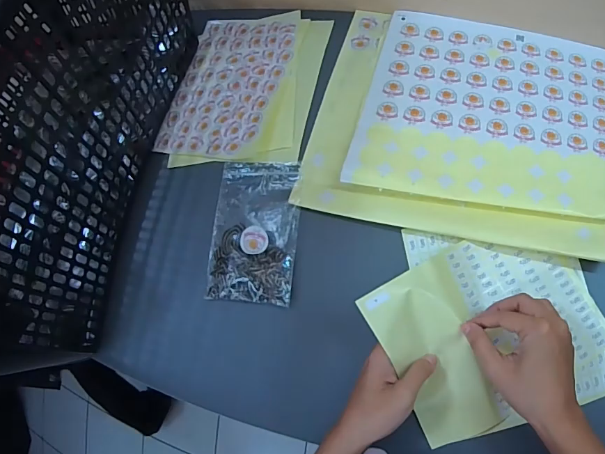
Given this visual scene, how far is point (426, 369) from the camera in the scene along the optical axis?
1.089ft

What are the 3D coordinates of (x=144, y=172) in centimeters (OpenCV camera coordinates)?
(-20.7, -6.3, 51.9)

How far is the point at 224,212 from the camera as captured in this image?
465 millimetres

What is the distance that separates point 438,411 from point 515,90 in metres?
0.352

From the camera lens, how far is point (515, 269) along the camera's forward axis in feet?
1.209

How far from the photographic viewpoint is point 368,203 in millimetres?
422

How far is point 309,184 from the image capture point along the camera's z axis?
0.448 meters

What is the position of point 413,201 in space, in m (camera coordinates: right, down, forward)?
(0.108, -0.025, 0.410)

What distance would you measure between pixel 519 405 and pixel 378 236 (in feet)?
0.685

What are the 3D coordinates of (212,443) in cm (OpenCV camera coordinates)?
(-36.1, 71.0, 131.2)

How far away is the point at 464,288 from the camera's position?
0.367 m

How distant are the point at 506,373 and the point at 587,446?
9.2 centimetres

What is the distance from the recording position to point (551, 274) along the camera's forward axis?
0.357 metres

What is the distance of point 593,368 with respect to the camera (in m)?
0.317

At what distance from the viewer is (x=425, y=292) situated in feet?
1.117

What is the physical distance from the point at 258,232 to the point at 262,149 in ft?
0.320

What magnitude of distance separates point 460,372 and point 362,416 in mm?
96
